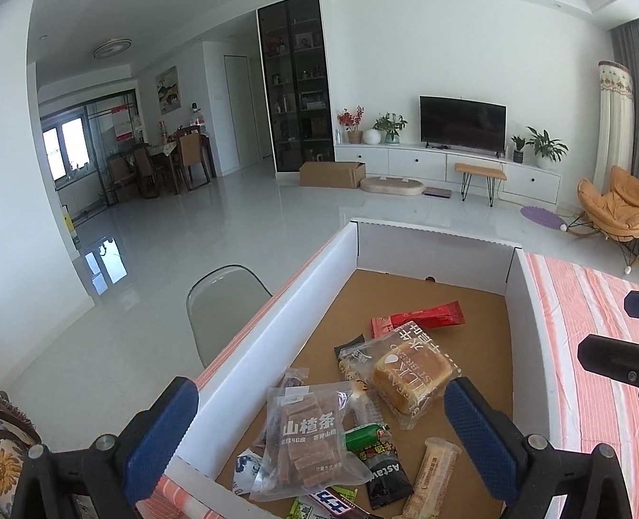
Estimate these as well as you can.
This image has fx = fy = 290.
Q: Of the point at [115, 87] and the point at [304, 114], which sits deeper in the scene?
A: I'd go with the point at [115, 87].
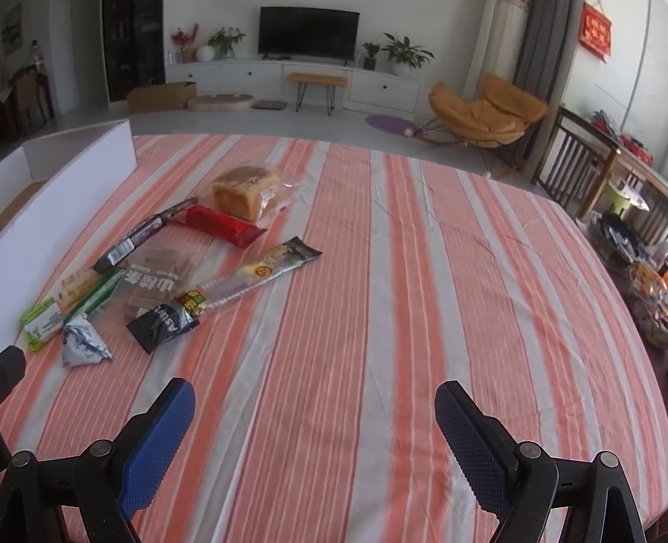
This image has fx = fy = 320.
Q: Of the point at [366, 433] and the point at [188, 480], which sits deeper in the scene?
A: I'd go with the point at [366, 433].
